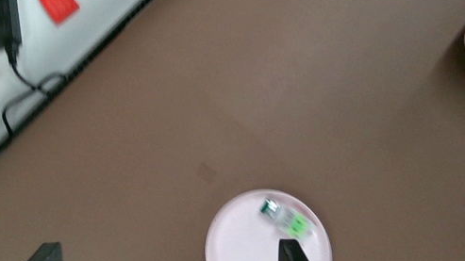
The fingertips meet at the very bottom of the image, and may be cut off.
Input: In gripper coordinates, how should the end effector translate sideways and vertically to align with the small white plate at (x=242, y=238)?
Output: Shift 8.2 centimetres right and 17.1 centimetres down.
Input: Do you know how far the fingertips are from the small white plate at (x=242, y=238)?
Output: The gap is 43.0 centimetres.
